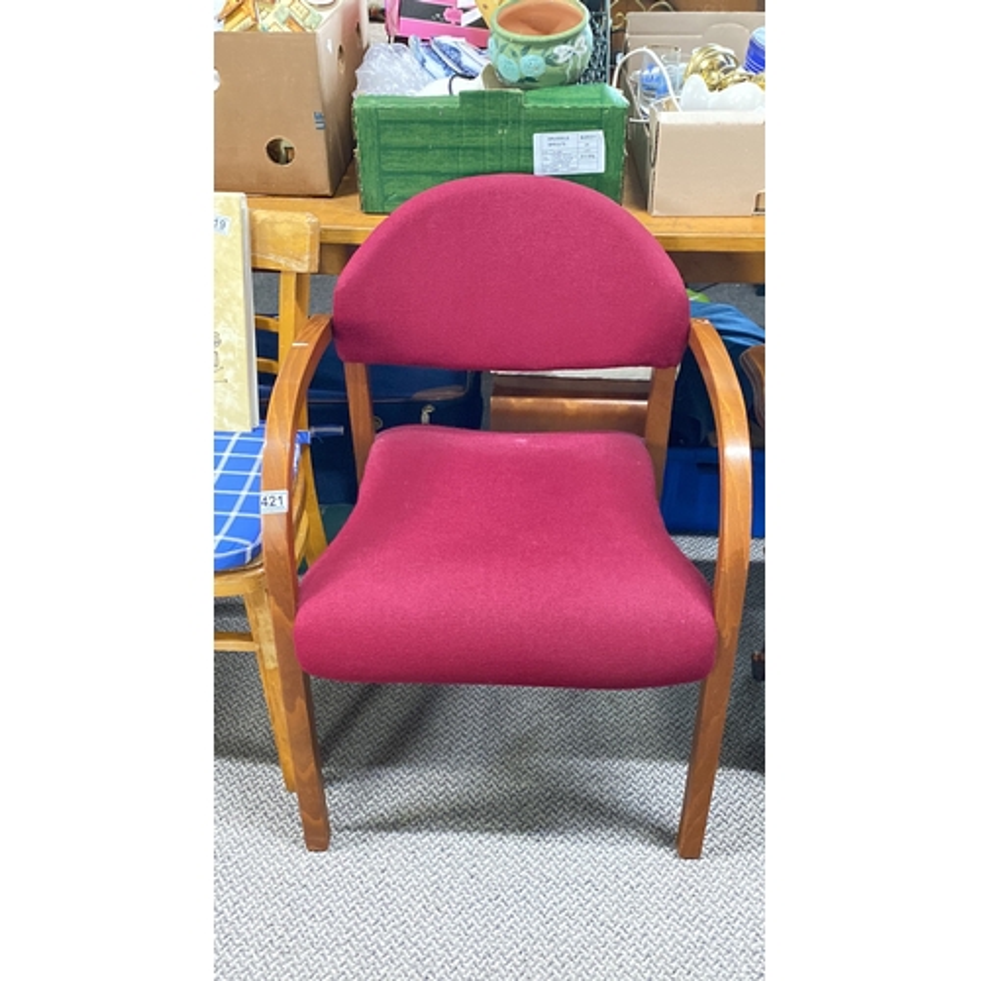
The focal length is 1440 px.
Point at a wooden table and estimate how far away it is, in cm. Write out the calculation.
Location: (673, 234)
Opposite edges: (250, 203), (764, 246)
Apparent span = sqrt((764 - 250)^2 + (246 - 203)^2) = 516 px
Real span ≈ 80.4 cm
Depth = focal length * real span / apparent span = 1440 * 80.4 / 516 = 224.4 cm
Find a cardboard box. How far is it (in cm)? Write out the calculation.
Location: (487, 140)
Opposite edges: (356, 150), (624, 128)
Apparent span = sqrt((624 - 356)^2 + (150 - 128)^2) = 269 px
Real span ≈ 41.0 cm
Depth = focal length * real span / apparent span = 1440 * 41.0 / 269 = 219.5 cm
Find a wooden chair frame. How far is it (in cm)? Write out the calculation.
Location: (305, 520)
Opposite edges: (285, 783), (289, 214)
Apparent span = sqrt((289 - 285)^2 + (783 - 214)^2) = 569 px
Real span ≈ 84.1 cm
Depth = focal length * real span / apparent span = 1440 * 84.1 / 569 = 212.8 cm
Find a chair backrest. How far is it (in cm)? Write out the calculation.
Location: (511, 281)
Opposite edges: (338, 281), (683, 285)
Apparent span = sqrt((683 - 338)^2 + (285 - 281)^2) = 345 px
Real span ≈ 51.0 cm
Depth = focal length * real span / apparent span = 1440 * 51.0 / 345 = 212.9 cm
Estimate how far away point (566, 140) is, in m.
2.184
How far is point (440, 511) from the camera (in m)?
2.053
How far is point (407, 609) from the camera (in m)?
1.877
